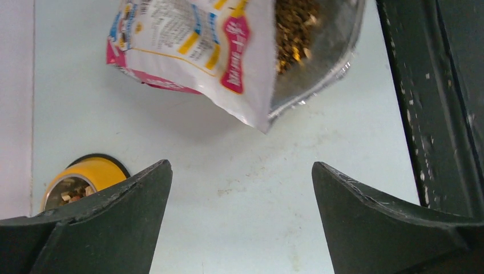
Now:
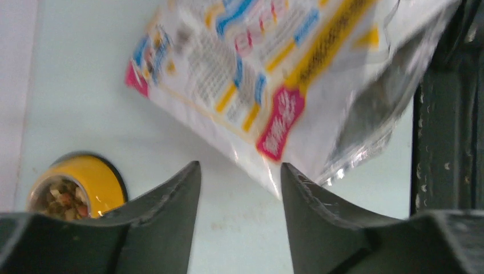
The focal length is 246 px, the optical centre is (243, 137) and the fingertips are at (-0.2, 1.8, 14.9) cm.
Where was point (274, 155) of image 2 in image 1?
[237, 86]
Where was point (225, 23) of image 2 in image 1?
out of view
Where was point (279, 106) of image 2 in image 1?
[232, 36]
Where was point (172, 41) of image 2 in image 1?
[138, 6]
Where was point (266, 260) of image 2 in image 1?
[277, 213]
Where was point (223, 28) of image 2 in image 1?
out of view
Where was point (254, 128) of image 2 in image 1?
[218, 67]
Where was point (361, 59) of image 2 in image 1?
out of view
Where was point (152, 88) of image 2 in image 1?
[127, 54]
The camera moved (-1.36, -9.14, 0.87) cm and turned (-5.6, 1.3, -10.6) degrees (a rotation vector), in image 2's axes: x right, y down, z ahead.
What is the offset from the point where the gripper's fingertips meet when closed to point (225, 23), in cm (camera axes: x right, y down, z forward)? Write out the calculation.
Match in image 1: out of view, so can't triangulate
Depth ≈ 25.2 cm
Right of the camera = (x − centre x) × depth ÷ focal length = (225 − 243) × 25.2 ÷ 246 = -1.8 cm
Down from the camera = (y − centre y) × depth ÷ focal length = (23 − 137) × 25.2 ÷ 246 = -11.7 cm
Offset = (right, down, depth) − fingertips = (-1.8, -11.7, 25.2) − (-0.2, 1.8, 14.9) = (-1.6, -13.5, 10.3) cm
Between the fingers? no
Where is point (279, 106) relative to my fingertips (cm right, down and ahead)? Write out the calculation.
Match in image 1: (232, 36)
Lens distortion: small
Without the rotation = (232, 36) rotated by (5.6, -1.3, 10.6) degrees = (248, 6)
Disparity in y = 6 − 106 = -100 px
Pixels from centre = 6 − 137 = -131 px
Depth = (focal length × move down − pixels from centre × move ahead) ÷ disparity = (246 × (-9.14) − (-131) × 0.87) ÷ (-100) = (-2248.44 − (-113.97)) ÷ (-100) = -2134.47 ÷ (-100) = 21.3 cm
Right of the camera = (x − centre x) × depth ÷ focal length = (279 − 243) × 21.3 ÷ 246 = 3.1 cm
Down from the camera = (y − centre y) × depth ÷ focal length = (106 − 137) × 21.3 ÷ 246 = -2.7 cm
Offset = (right, down, depth) − fingertips = (3.1, -2.7, 21.3) − (-0.2, 1.8, 14.9) = (3.3, -4.5, 6.4) cm
Between the fingers? no
